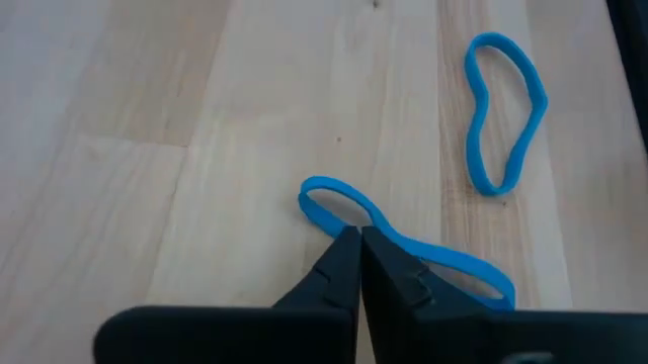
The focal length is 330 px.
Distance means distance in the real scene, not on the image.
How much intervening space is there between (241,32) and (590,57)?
14.9cm

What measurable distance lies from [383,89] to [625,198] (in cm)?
9.7

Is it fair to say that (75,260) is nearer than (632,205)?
Yes

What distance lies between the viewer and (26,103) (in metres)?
0.110

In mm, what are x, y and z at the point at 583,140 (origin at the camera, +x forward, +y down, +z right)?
(126, -18, 100)

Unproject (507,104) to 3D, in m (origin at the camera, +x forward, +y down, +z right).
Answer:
(0.128, -0.032, 0.071)

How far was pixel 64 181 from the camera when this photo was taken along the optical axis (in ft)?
0.336

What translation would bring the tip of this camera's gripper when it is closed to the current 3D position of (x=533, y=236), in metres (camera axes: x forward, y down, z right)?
(0.001, -0.002, 0.060)

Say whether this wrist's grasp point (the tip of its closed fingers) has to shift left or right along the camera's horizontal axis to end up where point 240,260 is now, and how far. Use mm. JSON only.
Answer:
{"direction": "left", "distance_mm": 36}

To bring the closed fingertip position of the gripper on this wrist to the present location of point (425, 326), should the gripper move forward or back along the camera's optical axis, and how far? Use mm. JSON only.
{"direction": "back", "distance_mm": 57}

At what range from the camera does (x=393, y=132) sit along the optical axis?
0.387 feet

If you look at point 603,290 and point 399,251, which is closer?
point 399,251

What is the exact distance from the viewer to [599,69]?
139 millimetres

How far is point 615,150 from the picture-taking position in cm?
12.6

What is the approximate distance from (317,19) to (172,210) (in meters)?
0.092

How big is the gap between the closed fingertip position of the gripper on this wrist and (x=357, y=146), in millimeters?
33

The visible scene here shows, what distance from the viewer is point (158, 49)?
121 mm

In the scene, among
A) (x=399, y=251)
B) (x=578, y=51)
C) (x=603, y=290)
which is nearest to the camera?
(x=399, y=251)

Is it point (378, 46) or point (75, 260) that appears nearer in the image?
point (75, 260)

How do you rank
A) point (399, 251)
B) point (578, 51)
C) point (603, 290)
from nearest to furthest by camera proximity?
1. point (399, 251)
2. point (603, 290)
3. point (578, 51)

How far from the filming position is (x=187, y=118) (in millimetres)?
113

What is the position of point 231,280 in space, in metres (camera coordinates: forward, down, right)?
(0.097, 0.028, -0.028)

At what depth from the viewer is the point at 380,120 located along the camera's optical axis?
119 millimetres

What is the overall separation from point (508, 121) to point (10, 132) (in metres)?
0.175

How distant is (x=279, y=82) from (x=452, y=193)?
0.241 feet

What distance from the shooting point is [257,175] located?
10.8 cm

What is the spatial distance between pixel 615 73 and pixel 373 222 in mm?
129
